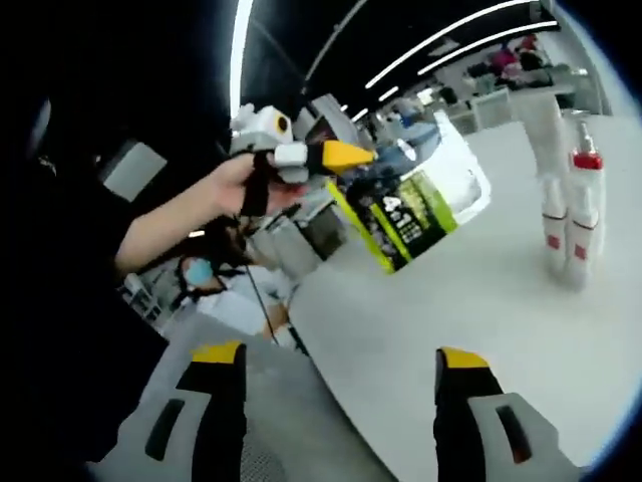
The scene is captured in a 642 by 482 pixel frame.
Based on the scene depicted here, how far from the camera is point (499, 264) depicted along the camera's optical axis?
21.8cm

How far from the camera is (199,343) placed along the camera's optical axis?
0.668ft

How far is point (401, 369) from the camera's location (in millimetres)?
201

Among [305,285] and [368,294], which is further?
[305,285]

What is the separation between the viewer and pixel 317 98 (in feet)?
12.384

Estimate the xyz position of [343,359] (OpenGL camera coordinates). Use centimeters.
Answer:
(1.3, -15.0, -26.5)

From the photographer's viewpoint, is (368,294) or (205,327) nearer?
(205,327)

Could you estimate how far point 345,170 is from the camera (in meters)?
0.203

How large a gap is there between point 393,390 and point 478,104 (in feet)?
5.972

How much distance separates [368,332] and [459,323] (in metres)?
0.129

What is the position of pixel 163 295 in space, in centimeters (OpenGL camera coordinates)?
(-379.9, -100.1, -351.3)

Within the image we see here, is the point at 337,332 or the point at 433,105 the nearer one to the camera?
the point at 337,332

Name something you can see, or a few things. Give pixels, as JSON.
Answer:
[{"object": "mesh chair", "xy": [259, 468]}]

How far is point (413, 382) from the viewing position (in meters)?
0.178

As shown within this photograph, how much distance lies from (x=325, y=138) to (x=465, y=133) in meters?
2.296

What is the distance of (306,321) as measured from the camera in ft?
1.320

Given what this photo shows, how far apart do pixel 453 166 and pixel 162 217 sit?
357 mm

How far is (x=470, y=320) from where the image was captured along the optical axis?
192mm
